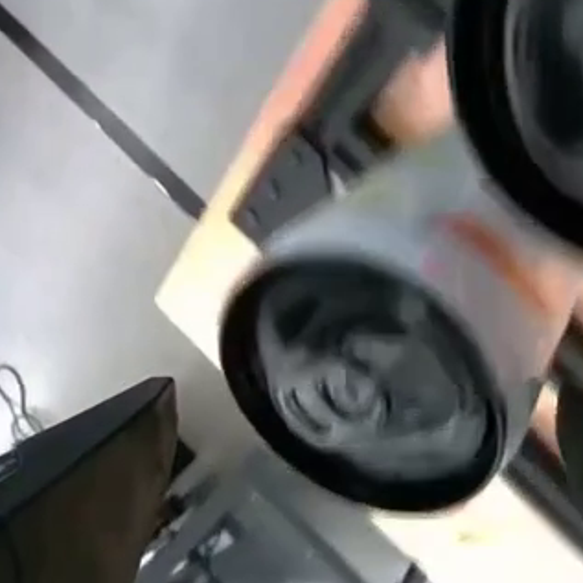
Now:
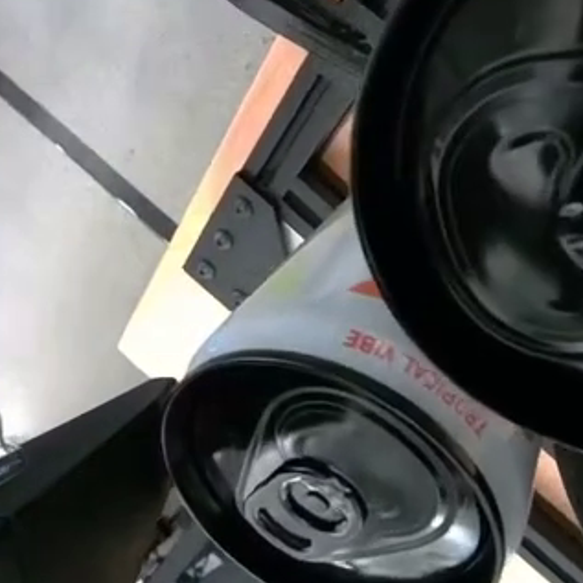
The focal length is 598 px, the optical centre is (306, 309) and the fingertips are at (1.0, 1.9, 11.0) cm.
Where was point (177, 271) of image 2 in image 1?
[221, 222]
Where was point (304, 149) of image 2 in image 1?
[355, 102]
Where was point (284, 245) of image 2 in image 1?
[329, 192]
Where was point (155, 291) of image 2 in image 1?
[195, 246]
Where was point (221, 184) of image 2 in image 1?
[272, 137]
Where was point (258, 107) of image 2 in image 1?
[314, 60]
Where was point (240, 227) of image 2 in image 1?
[287, 176]
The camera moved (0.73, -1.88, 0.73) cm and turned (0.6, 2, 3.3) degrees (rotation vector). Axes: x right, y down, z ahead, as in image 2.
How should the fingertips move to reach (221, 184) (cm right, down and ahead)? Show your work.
Match in image 1: (272, 137)
Lens distortion: small
Corrected for the turn = (272, 137) rotated by (-0.6, -2, -3.3) degrees = (241, 146)
Disparity in y = 146 - 184 = -38 px
Pixels from centre = 146 - 309 = -163 px
Depth = (focal length * move down - pixels from centre * move ahead) / disparity = (598 * (-1.88) - (-163) * 0.73) / (-38) = (-1124.24 - (-118.99)) / (-38) = -1005.25 / (-38) = 26.5 cm
Right of the camera = (x - centre x) * depth / focal length = (221 - 306) * 26.5 / 598 = -3.8 cm
Down from the camera = (y - centre y) * depth / focal length = (184 - 309) * 26.5 / 598 = -5.5 cm
Offset = (right, down, depth) - fingertips = (-3.8, -5.5, 26.5) - (1.0, 1.9, 11.0) = (-4.8, -7.4, 15.5) cm
If I closed now, would that point be between the fingertips? no
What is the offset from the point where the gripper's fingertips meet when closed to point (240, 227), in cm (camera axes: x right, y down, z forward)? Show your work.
Match in image 1: (287, 176)
Lens distortion: small
Corrected for the turn = (287, 176) rotated by (-0.6, -2, -3.3) degrees = (259, 184)
Disparity in y = 184 - 227 = -43 px
Pixels from centre = 184 - 309 = -125 px
Depth = (focal length * move down - pixels from centre * move ahead) / disparity = (598 * (-1.88) - (-125) * 0.73) / (-43) = (-1124.24 - (-91.25)) / (-43) = -1032.99 / (-43) = 24.0 cm
Right of the camera = (x - centre x) * depth / focal length = (240 - 306) * 24.0 / 598 = -2.6 cm
Down from the camera = (y - centre y) * depth / focal length = (227 - 309) * 24.0 / 598 = -3.3 cm
Offset = (right, down, depth) - fingertips = (-2.6, -3.3, 24.0) - (1.0, 1.9, 11.0) = (-3.6, -5.2, 13.0) cm
If I closed now, would that point be between the fingertips? no
